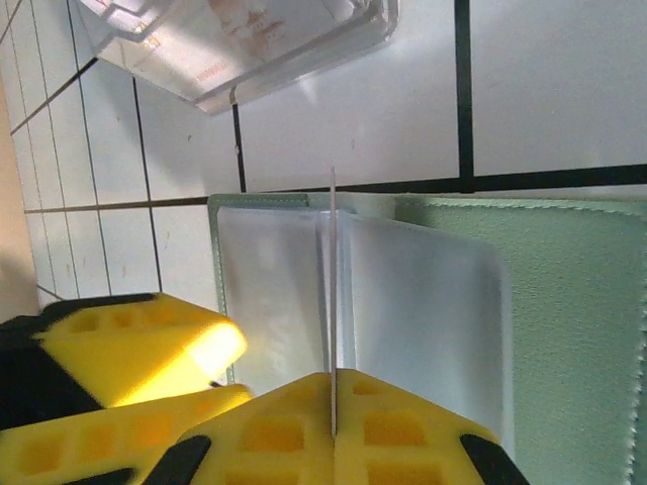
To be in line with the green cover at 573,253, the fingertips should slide 54 millimeters right.
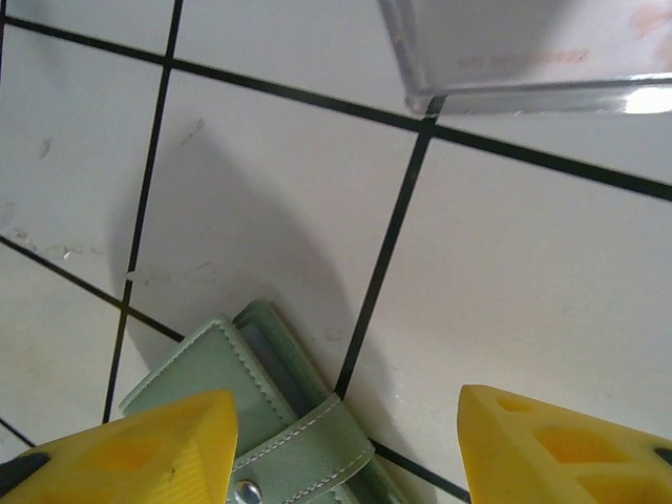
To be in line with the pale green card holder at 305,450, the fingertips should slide 11 millimeters left.
